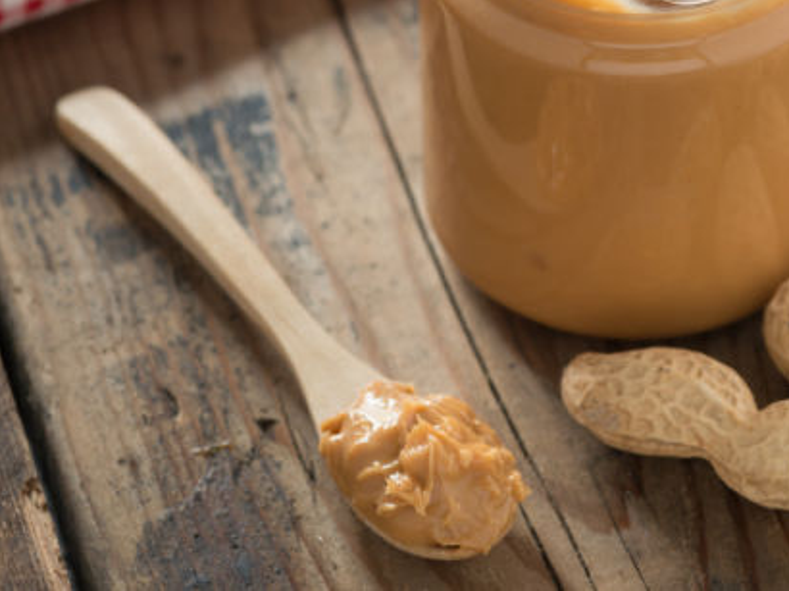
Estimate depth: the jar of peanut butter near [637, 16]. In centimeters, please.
37.6 centimeters

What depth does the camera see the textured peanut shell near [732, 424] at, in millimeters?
394 millimeters

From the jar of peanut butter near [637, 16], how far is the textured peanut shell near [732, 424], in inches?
2.4 inches

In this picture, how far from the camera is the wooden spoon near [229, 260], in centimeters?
41.9 centimeters

